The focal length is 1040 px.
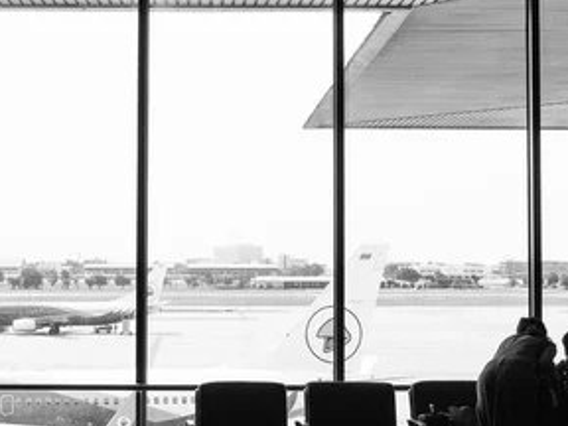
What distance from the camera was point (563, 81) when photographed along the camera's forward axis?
7.65 metres

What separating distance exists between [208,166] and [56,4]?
1570mm

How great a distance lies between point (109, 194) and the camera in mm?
7197

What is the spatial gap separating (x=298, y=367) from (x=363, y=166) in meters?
1.47

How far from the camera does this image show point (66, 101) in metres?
7.16

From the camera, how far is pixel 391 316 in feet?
24.1

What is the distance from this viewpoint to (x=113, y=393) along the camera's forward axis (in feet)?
23.1

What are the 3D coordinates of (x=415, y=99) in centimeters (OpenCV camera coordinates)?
(96, -83, 770)

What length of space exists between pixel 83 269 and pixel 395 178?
227cm

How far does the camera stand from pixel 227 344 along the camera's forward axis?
716 centimetres

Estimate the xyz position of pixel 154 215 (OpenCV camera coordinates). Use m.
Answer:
(-0.90, 0.02, 7.22)

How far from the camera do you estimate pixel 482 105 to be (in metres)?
7.64

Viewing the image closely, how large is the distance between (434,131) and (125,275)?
7.96ft

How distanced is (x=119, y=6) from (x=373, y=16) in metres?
1.80

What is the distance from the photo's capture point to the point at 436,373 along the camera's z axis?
7.16 metres

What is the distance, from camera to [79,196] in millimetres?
7174

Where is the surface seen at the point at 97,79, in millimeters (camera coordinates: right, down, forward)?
(-1302, -930, 7206)

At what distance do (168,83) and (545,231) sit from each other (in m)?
2.86
